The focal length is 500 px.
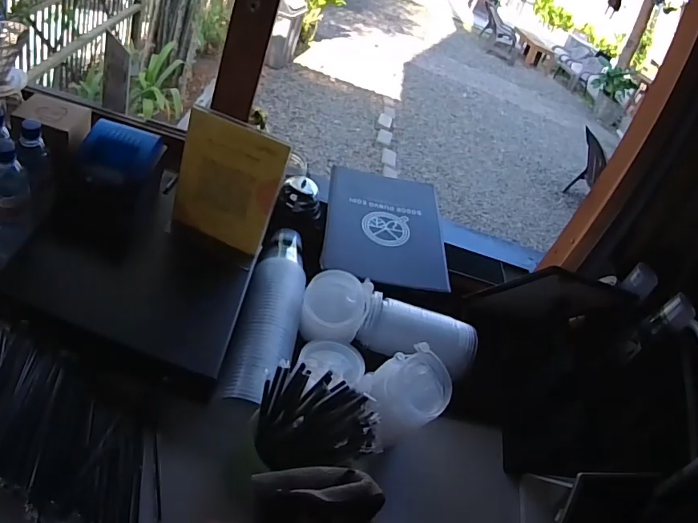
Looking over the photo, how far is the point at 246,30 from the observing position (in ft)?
2.449

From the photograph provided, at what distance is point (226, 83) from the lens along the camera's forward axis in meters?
0.812

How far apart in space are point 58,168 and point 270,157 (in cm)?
32.9

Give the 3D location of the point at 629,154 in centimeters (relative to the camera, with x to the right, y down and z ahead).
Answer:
(55.9, -17.5, 83.8)

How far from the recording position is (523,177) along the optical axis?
13.858ft

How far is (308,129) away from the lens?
135.76 inches

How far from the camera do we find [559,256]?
3.290 feet

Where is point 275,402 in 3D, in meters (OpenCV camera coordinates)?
(-0.076, 0.160, 0.535)

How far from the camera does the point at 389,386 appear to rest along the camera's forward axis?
0.645m

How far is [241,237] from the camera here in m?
0.749

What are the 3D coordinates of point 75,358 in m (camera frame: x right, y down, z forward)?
(-0.359, 0.145, 0.587)

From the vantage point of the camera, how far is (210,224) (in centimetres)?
73.8

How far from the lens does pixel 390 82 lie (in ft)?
15.732
